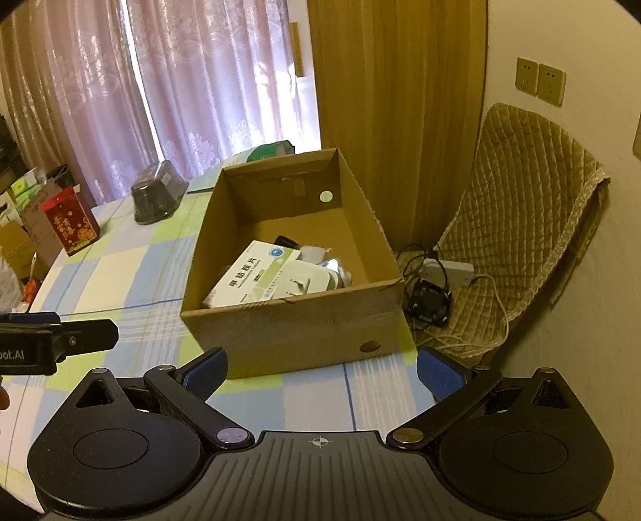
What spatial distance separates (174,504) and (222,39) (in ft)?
5.387

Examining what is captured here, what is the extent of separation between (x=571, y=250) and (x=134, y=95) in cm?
188.9

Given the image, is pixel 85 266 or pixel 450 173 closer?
pixel 85 266

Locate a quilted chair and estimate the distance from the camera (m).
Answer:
[529,225], 0.550 m

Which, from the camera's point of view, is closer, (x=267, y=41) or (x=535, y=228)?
(x=535, y=228)

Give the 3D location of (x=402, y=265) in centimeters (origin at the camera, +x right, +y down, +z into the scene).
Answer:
(24.6, -3.7, 86.8)

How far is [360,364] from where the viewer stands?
0.345m

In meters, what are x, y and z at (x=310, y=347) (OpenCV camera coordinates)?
(-0.009, 0.074, 0.311)

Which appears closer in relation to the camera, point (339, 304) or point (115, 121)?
point (339, 304)

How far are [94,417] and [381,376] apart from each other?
1.041ft

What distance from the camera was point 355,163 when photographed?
81.0cm

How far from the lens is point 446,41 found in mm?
559

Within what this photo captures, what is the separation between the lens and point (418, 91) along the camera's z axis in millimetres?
668

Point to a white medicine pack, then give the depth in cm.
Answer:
[250, 277], 34.1 cm

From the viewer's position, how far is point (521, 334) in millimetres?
730

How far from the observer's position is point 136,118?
1239 mm

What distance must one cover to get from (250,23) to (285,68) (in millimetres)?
313

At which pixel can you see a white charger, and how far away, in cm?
[307,281], 30.2 cm

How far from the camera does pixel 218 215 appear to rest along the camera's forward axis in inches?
17.46

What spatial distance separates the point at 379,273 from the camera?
1.169 feet
